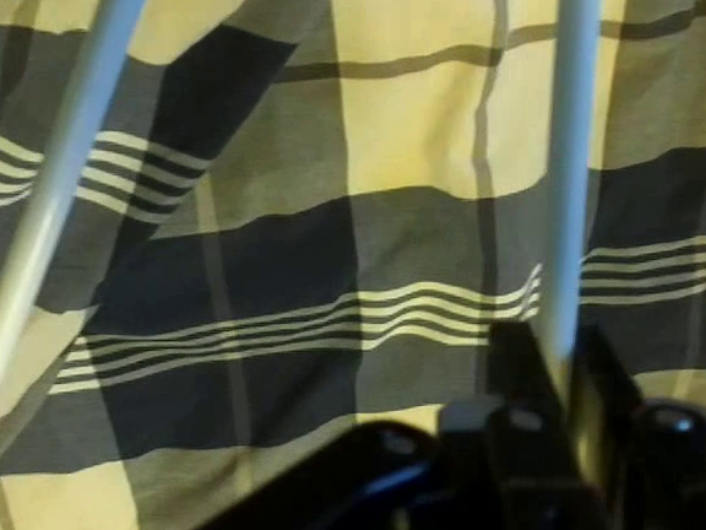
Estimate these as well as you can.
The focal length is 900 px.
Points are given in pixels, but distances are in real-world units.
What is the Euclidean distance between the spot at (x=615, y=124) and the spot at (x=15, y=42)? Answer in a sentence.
A string stretched from the spot at (x=615, y=124) to the spot at (x=15, y=42) would measure 296 millimetres.
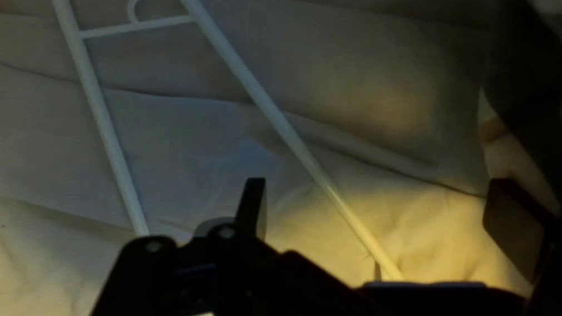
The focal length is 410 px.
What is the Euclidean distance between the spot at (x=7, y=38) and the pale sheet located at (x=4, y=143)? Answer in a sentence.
A string stretched from the spot at (x=7, y=38) to the pale sheet located at (x=4, y=143) would measure 49 millimetres.
